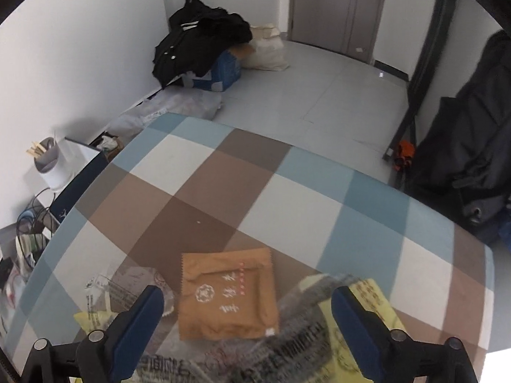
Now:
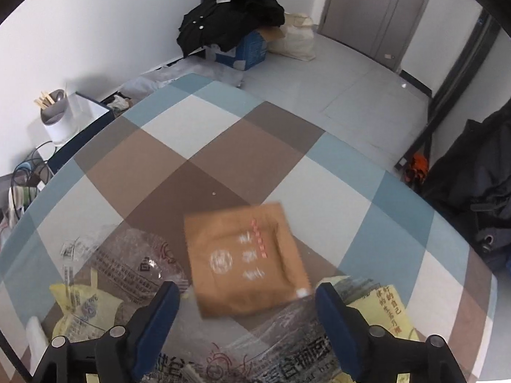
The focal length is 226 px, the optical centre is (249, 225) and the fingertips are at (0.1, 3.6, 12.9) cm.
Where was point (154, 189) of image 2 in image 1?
[148, 226]
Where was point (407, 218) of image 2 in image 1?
[381, 211]
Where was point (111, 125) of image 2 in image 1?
[103, 173]
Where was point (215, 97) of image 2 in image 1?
[190, 133]
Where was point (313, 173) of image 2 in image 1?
[284, 188]
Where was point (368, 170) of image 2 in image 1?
[337, 174]
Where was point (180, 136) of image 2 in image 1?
[164, 175]
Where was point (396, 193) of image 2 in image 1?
[367, 191]
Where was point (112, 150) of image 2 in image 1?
[108, 196]
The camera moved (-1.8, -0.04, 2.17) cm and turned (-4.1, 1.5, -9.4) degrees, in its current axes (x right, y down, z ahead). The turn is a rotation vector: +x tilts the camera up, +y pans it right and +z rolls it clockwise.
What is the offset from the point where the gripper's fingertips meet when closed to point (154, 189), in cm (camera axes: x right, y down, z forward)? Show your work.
Same point in image 1: (148, 226)
Lens distortion: too large to triangulate
Depth ~ 14.2 cm
Right of the camera ~ -6.4 cm
Down from the camera ~ -2.4 cm
Offset = (right, down, depth) - fingertips = (-6.4, -2.4, 14.2) - (0.1, 3.6, 12.9) = (-6.5, -6.0, 1.3) cm
Between the fingers? no
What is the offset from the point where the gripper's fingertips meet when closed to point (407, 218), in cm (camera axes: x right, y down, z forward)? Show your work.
Same point in image 1: (381, 211)
Lens distortion: too large to triangulate
Depth ~ 15.1 cm
Right of the camera ~ 12.9 cm
Down from the camera ~ -0.6 cm
Offset = (right, down, depth) - fingertips = (12.9, -0.6, 15.1) - (0.1, 3.6, 12.9) = (12.8, -4.2, 2.2) cm
Between the fingers? no
